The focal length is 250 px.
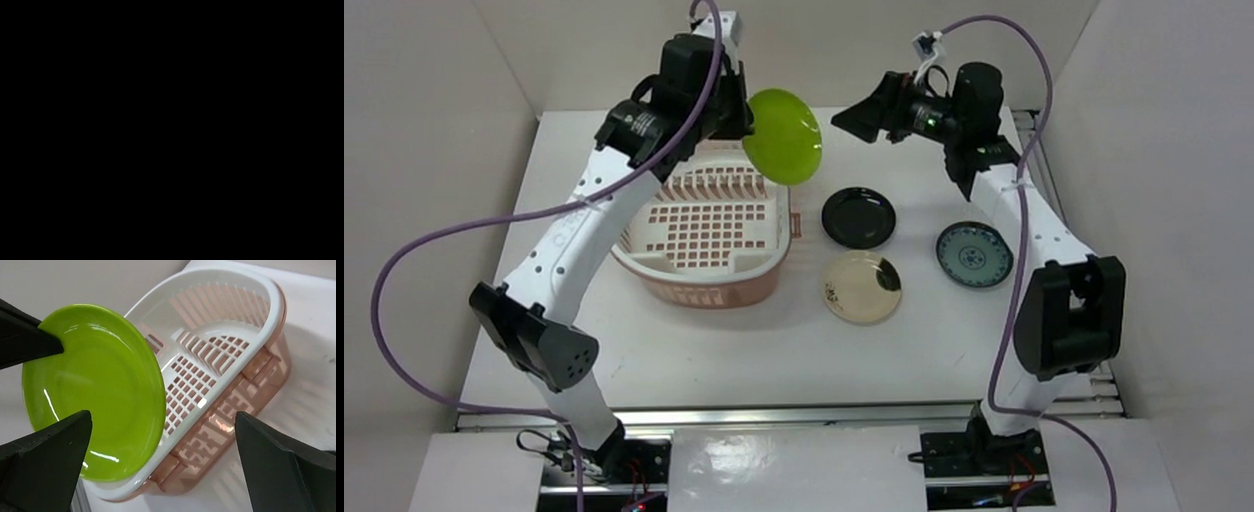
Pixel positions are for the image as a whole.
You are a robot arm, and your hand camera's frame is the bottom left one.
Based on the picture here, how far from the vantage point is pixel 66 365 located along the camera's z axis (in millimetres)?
229

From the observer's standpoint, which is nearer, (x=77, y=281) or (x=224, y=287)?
(x=224, y=287)

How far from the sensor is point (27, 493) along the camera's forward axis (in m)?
0.09

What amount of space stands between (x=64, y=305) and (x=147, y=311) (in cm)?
32.4

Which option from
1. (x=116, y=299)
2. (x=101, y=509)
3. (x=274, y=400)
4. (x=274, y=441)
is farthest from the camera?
(x=116, y=299)

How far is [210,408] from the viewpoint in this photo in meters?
0.31

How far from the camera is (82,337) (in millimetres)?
214

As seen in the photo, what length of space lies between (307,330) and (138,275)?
0.54m

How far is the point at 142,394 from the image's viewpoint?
0.19 m

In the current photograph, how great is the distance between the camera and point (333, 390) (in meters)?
0.38

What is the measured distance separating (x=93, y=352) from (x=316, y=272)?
48.3cm

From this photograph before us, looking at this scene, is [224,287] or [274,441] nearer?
[274,441]

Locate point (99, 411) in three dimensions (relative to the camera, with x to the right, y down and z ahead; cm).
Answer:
(-6.0, 2.3, 22.1)

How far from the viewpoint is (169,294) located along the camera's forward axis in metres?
0.52

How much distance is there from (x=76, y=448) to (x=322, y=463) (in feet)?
0.35

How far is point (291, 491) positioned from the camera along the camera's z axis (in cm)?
7.8

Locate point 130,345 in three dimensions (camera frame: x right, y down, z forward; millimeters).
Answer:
(-28, -30, 188)
